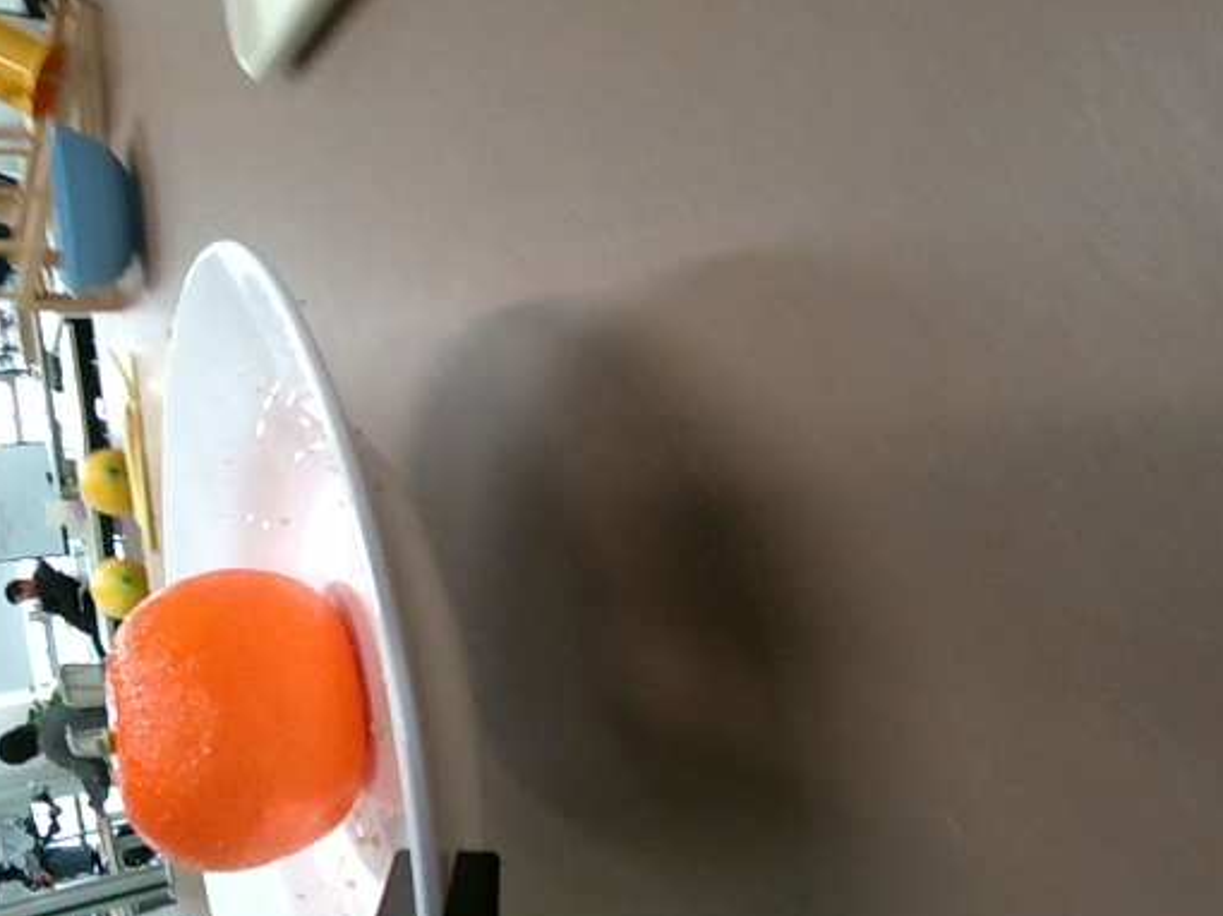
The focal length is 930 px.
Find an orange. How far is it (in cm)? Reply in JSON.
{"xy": [231, 670], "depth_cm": 20.7}
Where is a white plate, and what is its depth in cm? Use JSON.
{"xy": [269, 485], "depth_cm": 25.7}
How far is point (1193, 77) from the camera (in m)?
0.093
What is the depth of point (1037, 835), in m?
0.119
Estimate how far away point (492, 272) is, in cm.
23.0
